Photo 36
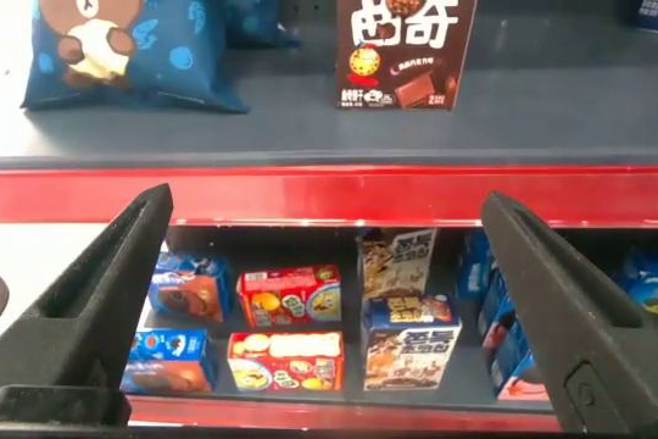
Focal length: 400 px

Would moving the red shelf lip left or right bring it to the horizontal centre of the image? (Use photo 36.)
left
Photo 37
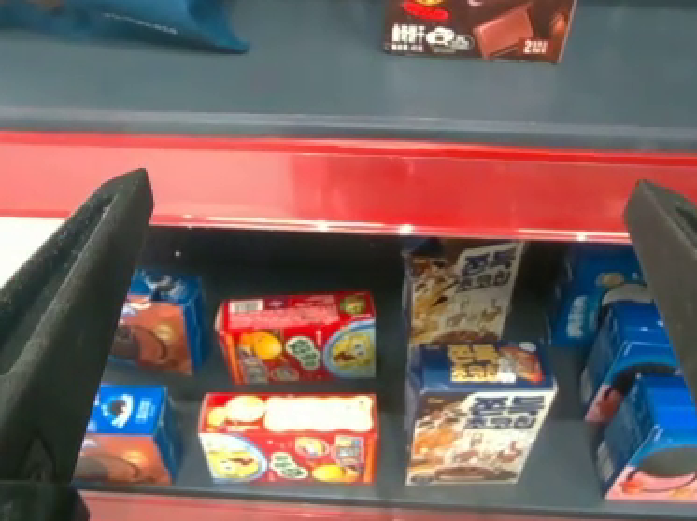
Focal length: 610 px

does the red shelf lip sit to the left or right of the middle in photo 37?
left
